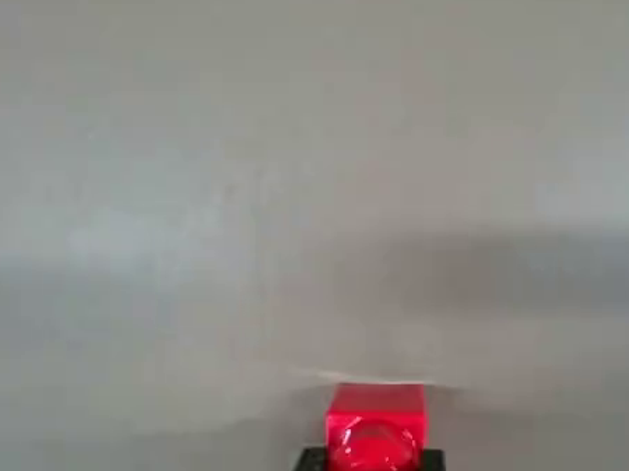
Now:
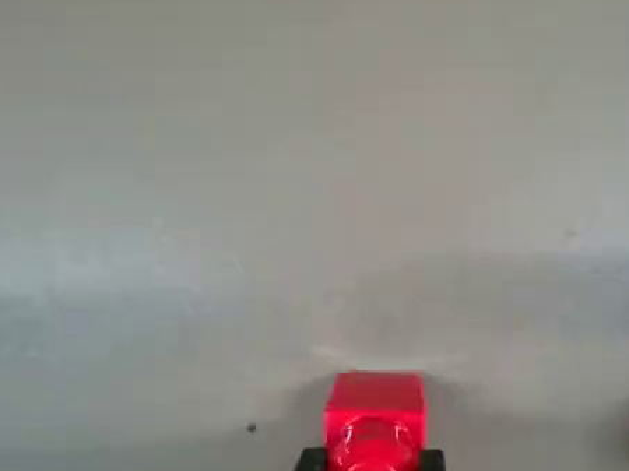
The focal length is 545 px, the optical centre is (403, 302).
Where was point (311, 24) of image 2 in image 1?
out of view
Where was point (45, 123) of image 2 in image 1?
out of view
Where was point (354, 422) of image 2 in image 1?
moved
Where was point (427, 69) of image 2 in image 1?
out of view
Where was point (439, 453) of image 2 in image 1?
on the gripper
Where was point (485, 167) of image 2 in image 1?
out of view
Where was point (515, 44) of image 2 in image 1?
out of view
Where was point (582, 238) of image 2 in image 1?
out of view
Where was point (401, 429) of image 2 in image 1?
moved
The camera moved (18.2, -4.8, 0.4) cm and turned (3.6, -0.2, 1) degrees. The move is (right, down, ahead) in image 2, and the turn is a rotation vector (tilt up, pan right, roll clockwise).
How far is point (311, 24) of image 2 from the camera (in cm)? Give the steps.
In image 1: out of view, so can't triangulate
Depth by eye ≈ 19.1 cm
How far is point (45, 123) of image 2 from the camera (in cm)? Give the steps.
In image 1: out of view, so can't triangulate
Depth by eye ≈ 18.8 cm
